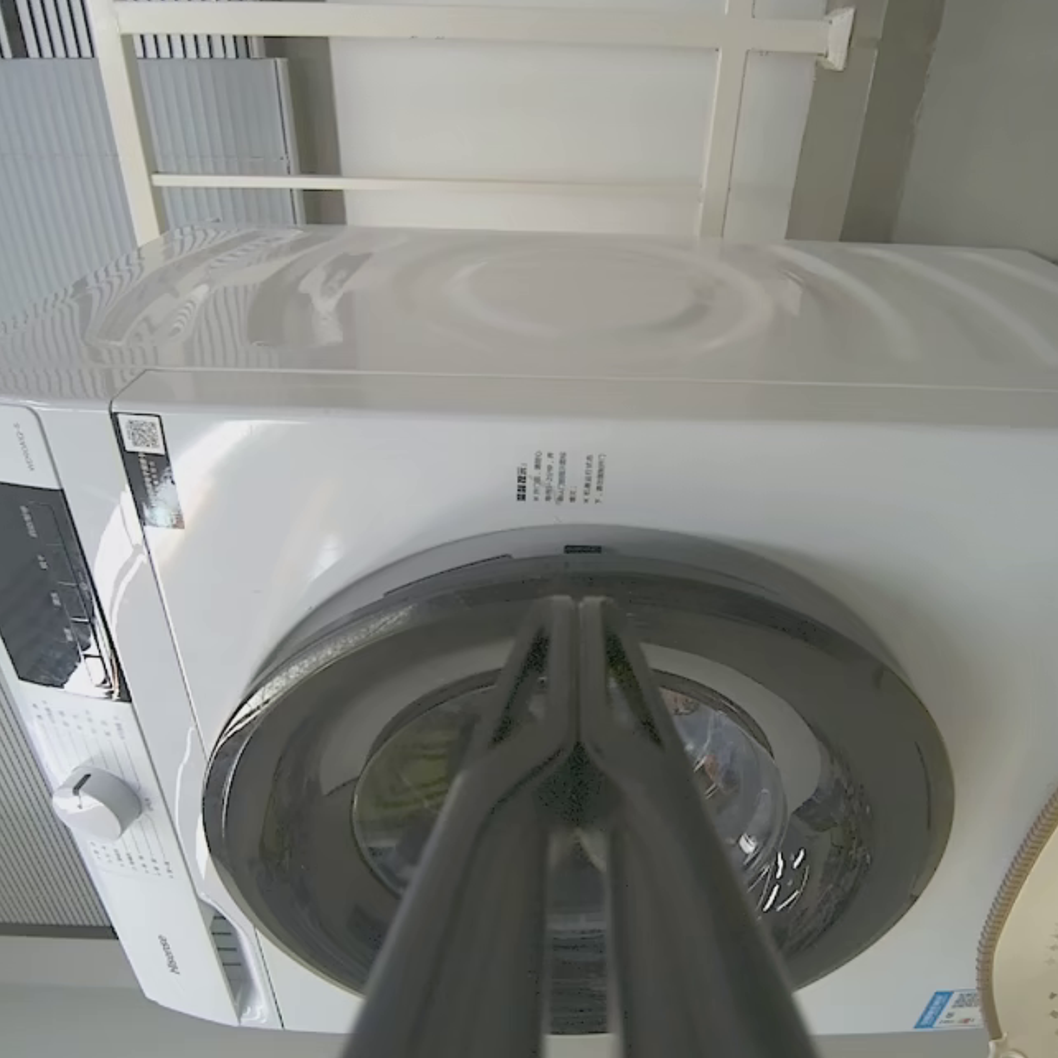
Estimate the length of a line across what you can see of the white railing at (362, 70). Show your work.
True size ≈ 81.6 cm
Endpoints: (99, 70), (745, 70)
Size in pixels = 745 − 99 = 646 px
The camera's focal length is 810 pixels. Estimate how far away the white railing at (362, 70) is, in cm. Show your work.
Distance from the camera = focal length × true size / size in pixels = 810 × 81.6 / 646 = 102.3 cm
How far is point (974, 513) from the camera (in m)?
0.436
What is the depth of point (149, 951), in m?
0.614
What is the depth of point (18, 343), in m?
0.466
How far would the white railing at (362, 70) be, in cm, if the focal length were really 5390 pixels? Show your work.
Distance from the camera = focal length × true size / size in pixels = 5390 × 81.6 / 646 = 680.8 cm
